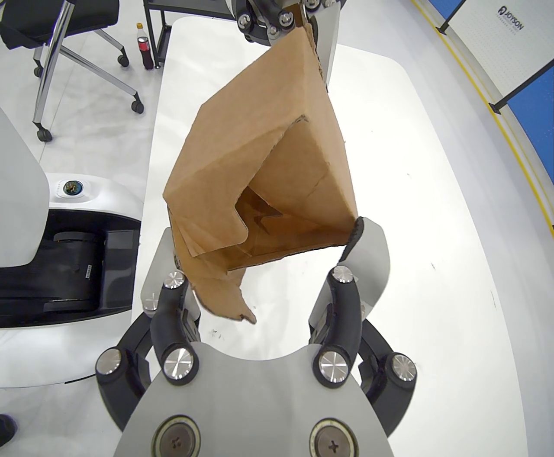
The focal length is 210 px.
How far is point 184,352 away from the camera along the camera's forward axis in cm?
6.2

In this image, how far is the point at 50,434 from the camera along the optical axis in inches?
23.73

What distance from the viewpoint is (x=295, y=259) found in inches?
11.64

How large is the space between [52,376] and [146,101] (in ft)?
3.832

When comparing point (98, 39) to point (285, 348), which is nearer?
point (285, 348)

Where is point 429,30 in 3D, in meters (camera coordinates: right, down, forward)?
(1.986, -2.325, 2.072)

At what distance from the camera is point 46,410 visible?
623 millimetres

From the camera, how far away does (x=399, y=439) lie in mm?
243

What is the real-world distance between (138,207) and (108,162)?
0.447 m

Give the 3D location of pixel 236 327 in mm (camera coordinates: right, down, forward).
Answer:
(-30, 121, 255)

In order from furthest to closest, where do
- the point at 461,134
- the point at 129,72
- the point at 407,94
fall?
the point at 461,134 → the point at 129,72 → the point at 407,94

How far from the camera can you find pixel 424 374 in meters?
0.275

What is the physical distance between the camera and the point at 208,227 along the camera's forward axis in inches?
3.97

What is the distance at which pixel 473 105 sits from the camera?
5.628ft

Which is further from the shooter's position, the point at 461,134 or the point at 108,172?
the point at 461,134

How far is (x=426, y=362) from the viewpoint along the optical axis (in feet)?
0.925

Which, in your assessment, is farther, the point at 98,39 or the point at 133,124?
the point at 98,39

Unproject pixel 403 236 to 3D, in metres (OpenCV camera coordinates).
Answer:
(0.244, 0.013, 0.342)

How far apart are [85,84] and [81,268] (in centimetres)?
105.5

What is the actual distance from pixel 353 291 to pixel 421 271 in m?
0.347

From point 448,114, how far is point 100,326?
8.361 ft

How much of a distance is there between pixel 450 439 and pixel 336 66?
71.8 cm

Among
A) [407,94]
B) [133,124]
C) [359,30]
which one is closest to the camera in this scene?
[407,94]
